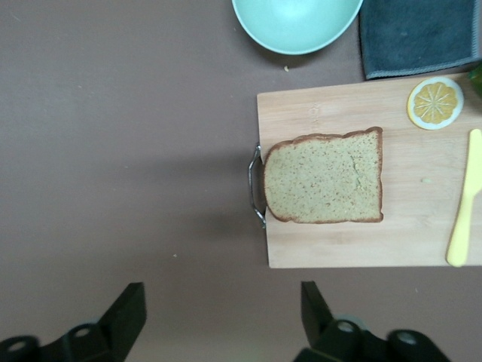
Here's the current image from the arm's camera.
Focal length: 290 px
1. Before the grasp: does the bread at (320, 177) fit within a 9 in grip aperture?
yes
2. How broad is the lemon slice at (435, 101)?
Just about 2.3 in.
